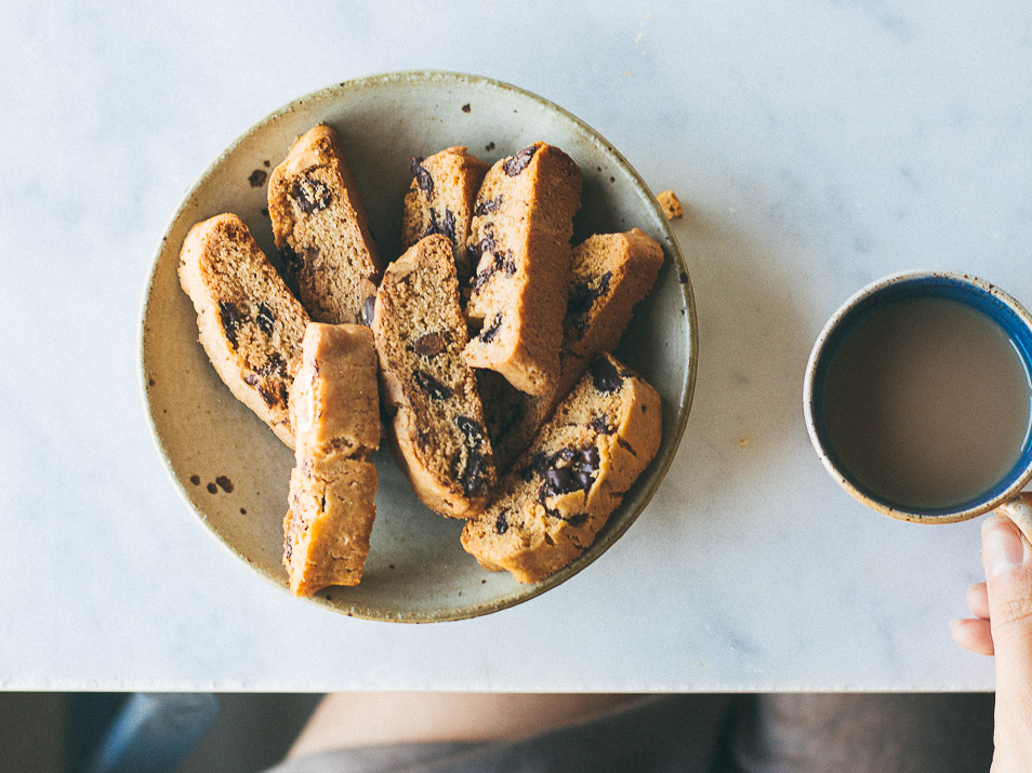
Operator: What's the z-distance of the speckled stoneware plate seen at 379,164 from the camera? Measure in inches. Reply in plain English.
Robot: Close to 16.7 inches.
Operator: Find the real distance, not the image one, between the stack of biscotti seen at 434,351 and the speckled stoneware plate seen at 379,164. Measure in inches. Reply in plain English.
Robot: Approximately 2.9 inches.
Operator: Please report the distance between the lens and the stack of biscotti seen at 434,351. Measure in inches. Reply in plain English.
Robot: It's about 15.8 inches away.
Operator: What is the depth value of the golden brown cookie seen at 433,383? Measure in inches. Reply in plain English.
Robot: About 15.8 inches.
